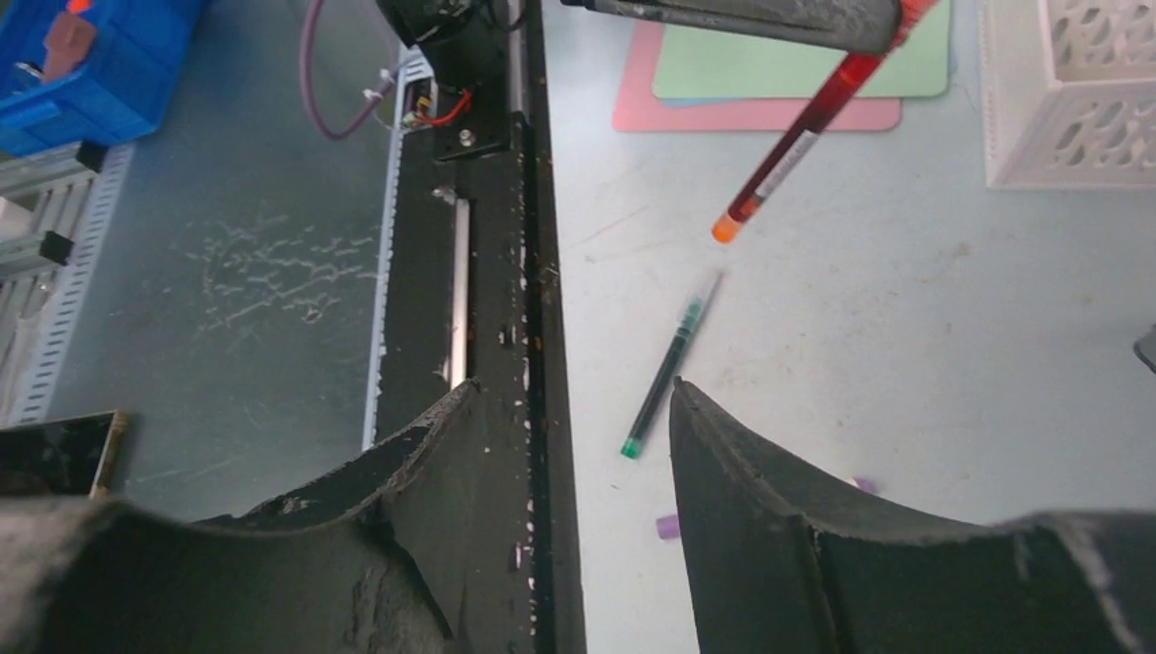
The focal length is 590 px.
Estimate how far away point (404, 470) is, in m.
0.09
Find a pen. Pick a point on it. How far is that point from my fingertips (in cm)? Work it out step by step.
Where the fingertips would meet: pixel (576, 394), depth ≈ 14.9 cm
Pen: pixel (700, 299), depth ≈ 40.6 cm
Forward = object depth − fingertip depth = 40.6 − 14.9 = 25.7 cm
Right of the fingertips ≈ 8.2 cm
Down from the fingertips ≈ -3.6 cm
Straight-line distance = √(forward² + right² + down²) = √(25.7² + 8.2² + (-3.6)²) = 27.2 cm
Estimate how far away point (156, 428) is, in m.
0.49
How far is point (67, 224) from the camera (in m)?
0.64
